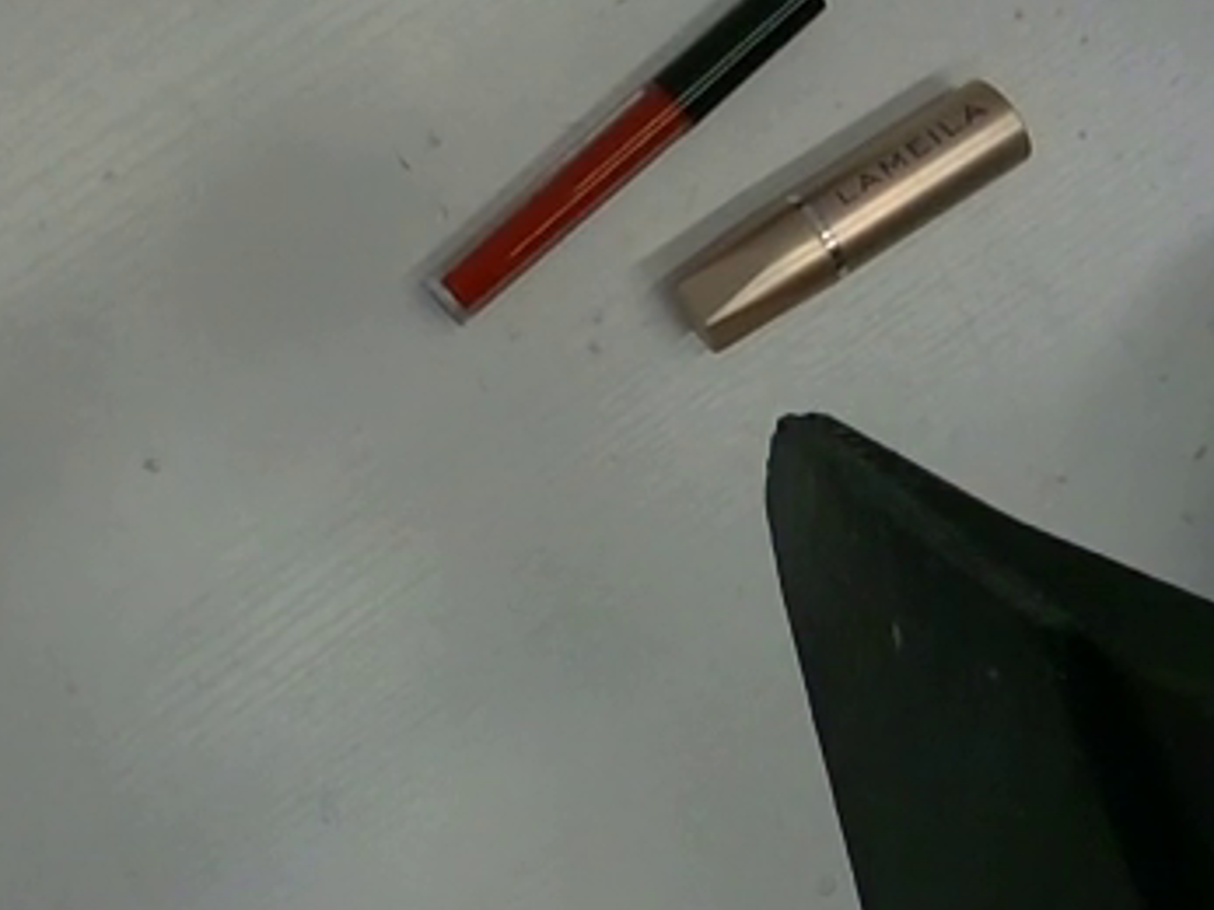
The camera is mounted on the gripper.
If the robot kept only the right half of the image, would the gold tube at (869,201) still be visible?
Yes

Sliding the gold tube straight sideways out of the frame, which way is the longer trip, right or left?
Left

